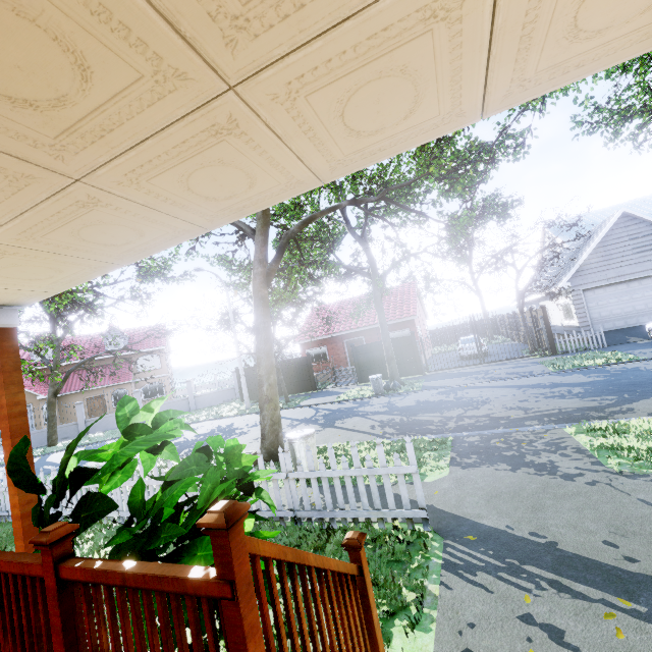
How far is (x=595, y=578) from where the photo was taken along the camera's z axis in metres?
2.98

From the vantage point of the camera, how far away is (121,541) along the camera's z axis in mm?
2418

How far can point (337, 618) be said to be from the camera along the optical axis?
1.82m

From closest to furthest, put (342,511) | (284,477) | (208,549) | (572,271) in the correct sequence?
(208,549) < (342,511) < (284,477) < (572,271)

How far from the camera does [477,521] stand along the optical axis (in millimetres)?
4262

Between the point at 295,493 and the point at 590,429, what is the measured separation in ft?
19.9

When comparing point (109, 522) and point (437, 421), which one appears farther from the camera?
point (437, 421)

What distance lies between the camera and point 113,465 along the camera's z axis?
236 cm

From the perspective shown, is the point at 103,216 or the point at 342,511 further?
the point at 342,511

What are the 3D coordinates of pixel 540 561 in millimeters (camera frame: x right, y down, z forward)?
(2180, 2398, 3314)

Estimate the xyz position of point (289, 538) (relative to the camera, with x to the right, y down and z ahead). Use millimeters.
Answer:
(-501, 2942, 4516)

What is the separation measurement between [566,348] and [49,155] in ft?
68.4

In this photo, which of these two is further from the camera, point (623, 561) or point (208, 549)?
point (623, 561)

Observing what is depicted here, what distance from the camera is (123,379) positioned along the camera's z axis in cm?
3170

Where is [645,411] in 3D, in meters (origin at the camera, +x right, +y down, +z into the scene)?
(7.07, 1.88, 7.21)

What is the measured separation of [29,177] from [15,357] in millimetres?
2748

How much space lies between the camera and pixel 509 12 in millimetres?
1241

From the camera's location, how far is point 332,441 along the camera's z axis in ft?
32.1

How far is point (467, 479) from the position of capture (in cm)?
545

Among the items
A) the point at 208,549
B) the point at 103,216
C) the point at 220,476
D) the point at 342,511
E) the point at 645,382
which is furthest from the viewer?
the point at 645,382

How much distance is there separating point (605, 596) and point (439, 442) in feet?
16.3

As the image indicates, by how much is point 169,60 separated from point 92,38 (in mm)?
226

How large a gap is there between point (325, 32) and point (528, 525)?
16.8 feet
